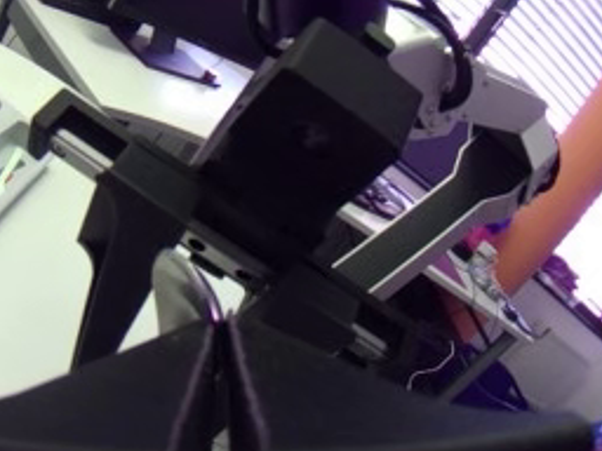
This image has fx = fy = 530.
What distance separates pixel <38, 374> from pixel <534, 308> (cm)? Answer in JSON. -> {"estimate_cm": 305.6}
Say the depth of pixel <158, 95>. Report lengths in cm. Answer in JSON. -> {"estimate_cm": 119.5}
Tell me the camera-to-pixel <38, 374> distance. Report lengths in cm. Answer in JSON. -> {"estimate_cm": 40.3}
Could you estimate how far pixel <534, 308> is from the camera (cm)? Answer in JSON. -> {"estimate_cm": 296.1}
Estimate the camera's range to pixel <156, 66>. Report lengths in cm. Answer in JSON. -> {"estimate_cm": 134.3}
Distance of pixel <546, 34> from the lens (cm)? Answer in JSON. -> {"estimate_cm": 237.6}
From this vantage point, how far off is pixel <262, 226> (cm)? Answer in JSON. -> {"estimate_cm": 17.7}
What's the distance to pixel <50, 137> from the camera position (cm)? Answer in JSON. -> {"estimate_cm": 16.4}
